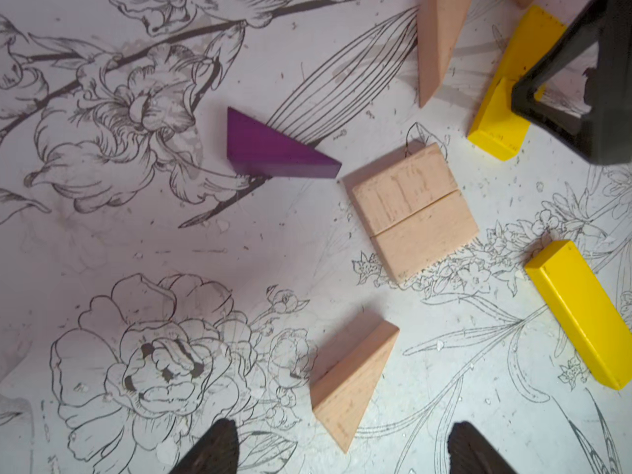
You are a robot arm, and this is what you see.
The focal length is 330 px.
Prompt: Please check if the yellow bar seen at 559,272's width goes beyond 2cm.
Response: yes

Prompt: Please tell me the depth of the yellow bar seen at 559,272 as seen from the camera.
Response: about 20.6cm

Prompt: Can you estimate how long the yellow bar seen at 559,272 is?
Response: about 9.6cm

